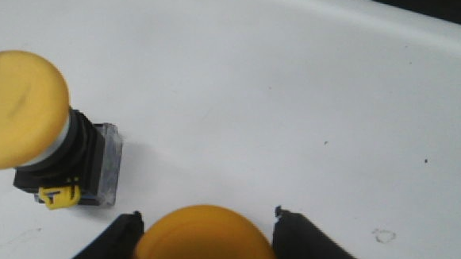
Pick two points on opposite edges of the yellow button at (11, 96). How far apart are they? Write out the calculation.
True span ≈ 3.6 cm
Edges: (11, 51), (11, 166)
Span in pixels = 166 - 51 = 115 px
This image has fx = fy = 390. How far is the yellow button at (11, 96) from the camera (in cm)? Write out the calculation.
Depth = focal length * true span / span in pixels = 390 * 3.6 / 115 = 12.2 cm
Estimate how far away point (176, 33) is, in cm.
20.9
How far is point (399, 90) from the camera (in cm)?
19.0
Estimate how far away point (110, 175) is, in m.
0.17
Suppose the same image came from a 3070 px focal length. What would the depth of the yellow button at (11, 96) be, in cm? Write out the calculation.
Depth = focal length * true span / span in pixels = 3070 * 3.6 / 115 = 96.1 cm
